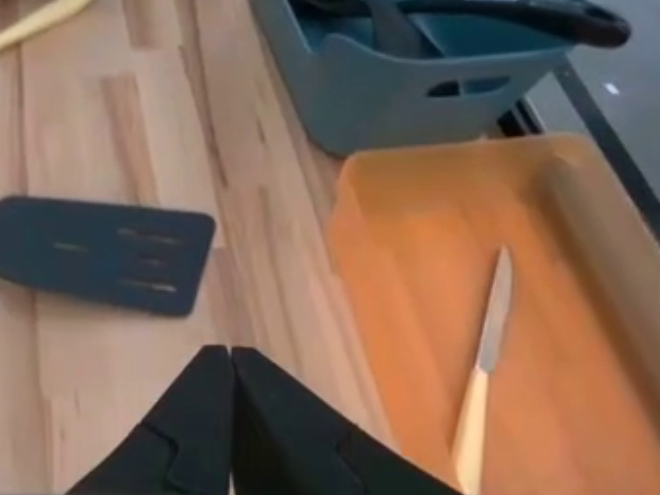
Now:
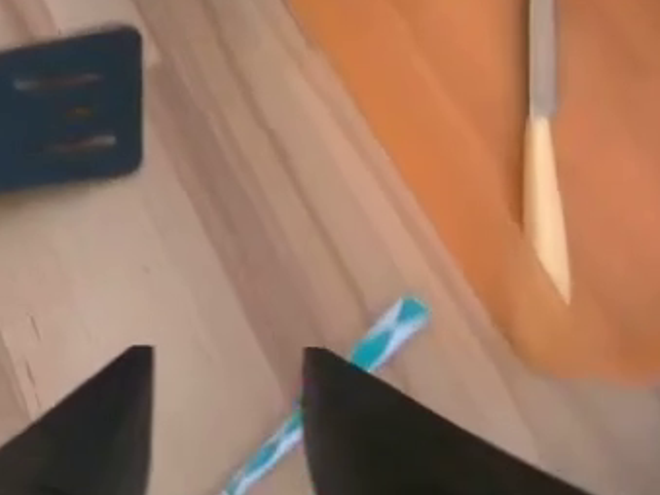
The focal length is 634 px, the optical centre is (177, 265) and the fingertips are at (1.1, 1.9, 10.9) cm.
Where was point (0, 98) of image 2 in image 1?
[106, 236]
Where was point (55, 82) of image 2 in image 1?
[146, 237]
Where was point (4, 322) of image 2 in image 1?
[55, 395]
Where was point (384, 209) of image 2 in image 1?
[356, 403]
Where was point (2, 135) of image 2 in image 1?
[99, 261]
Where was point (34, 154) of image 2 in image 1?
[116, 282]
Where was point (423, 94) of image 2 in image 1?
[403, 329]
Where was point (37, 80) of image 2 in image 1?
[134, 232]
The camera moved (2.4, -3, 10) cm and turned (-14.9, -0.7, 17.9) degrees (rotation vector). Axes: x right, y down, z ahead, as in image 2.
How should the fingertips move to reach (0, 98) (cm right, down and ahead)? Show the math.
In image 1: (106, 236)
Lens distortion: small
Corrected for the turn = (106, 236) rotated by (14.9, 0.7, -17.9) degrees = (79, 91)
Disparity in x = 79 - 0 = 79 px
Pixels from centre = 79 - 177 = -98 px
Depth = (focal length * move right - pixels from centre * move ahead) / disparity = (634 * 2.4 - (-98) * 10) / 79 = (1521.6 - (-980)) / 79 = 2501.6 / 79 = 31.7 cm
Right of the camera = (x - centre x) * depth / focal length = (0 - 177) * 31.7 / 634 = -8.8 cm
Down from the camera = (y - centre y) * depth / focal length = (98 - 265) * 31.7 / 634 = -8.3 cm
From the fingertips = (right, down, depth) - fingertips = (-8.8, -8.3, 31.7) - (1.1, 1.9, 10.9) = (-9.9, -10.2, 20.8) cm
Between the fingers? no
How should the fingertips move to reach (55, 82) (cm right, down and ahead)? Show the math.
In image 1: (146, 237)
Lens distortion: small
Corrected for the turn = (146, 237) rotated by (14.9, 0.7, -17.9) degrees = (119, 79)
Disparity in x = 119 - 55 = 64 px
Pixels from centre = 119 - 177 = -58 px
Depth = (focal length * move right - pixels from centre * move ahead) / disparity = (634 * 2.4 - (-58) * 10) / 64 = (1521.6 - (-580)) / 64 = 2101.6 / 64 = 32.8 cm
Right of the camera = (x - centre x) * depth / focal length = (55 - 177) * 32.8 / 634 = -6.3 cm
Down from the camera = (y - centre y) * depth / focal length = (82 - 265) * 32.8 / 634 = -9.5 cm
From the fingertips = (right, down, depth) - fingertips = (-6.3, -9.5, 32.8) - (1.1, 1.9, 10.9) = (-7.4, -11.4, 21.9) cm
Between the fingers? no
